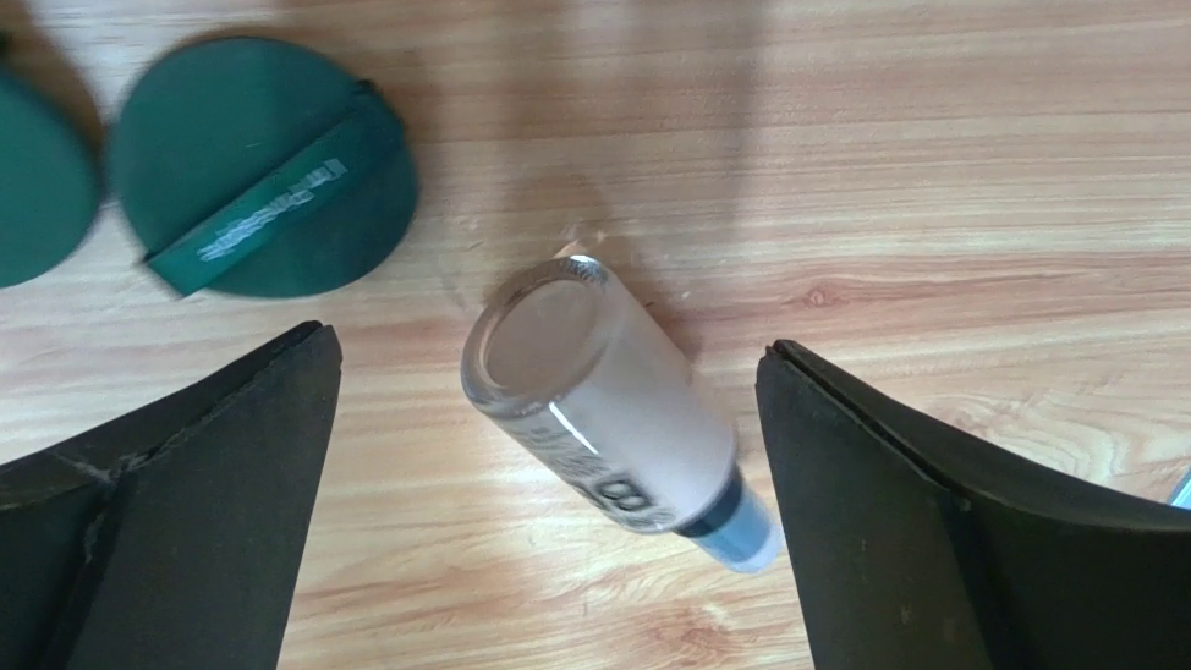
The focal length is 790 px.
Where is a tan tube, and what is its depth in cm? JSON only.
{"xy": [599, 423], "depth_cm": 14.6}
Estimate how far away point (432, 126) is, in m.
0.142
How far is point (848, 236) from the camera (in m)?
0.172
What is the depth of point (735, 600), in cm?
25.2
